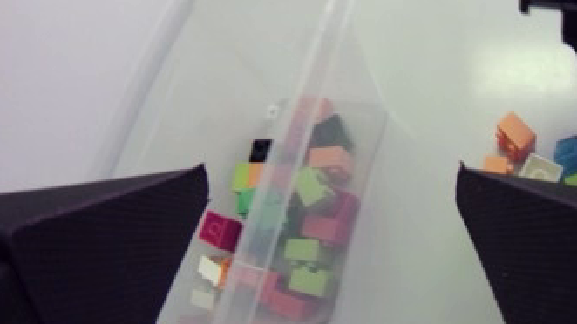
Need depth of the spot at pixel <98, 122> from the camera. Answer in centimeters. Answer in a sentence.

The depth is 56 cm.

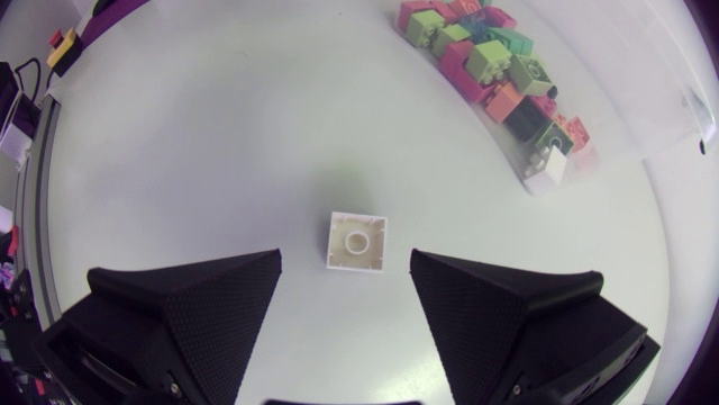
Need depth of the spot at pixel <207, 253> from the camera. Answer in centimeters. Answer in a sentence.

The depth is 15 cm.

